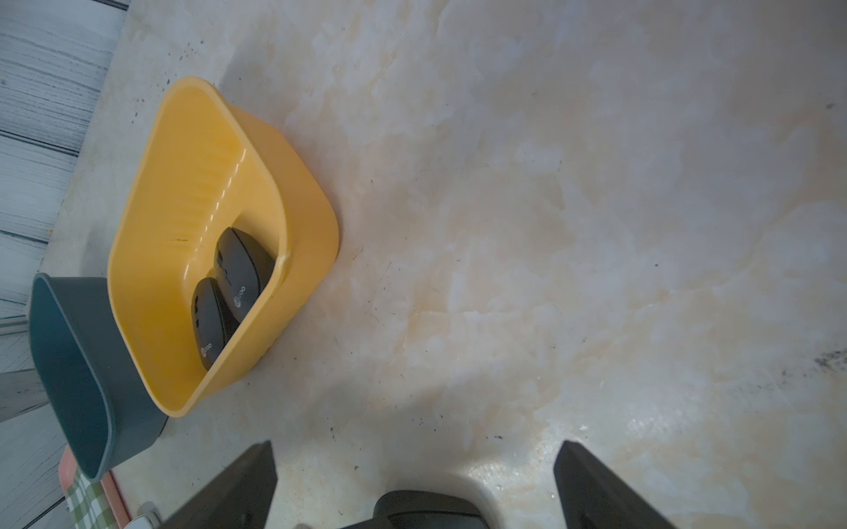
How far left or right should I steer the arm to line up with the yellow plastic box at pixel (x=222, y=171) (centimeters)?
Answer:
18.1 left
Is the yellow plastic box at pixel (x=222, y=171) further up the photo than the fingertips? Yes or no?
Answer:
Yes
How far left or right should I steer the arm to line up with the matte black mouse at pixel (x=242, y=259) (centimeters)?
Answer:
14.7 left
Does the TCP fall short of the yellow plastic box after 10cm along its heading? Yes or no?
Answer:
Yes
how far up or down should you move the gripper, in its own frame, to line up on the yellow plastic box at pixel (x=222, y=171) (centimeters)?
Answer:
4.6 up
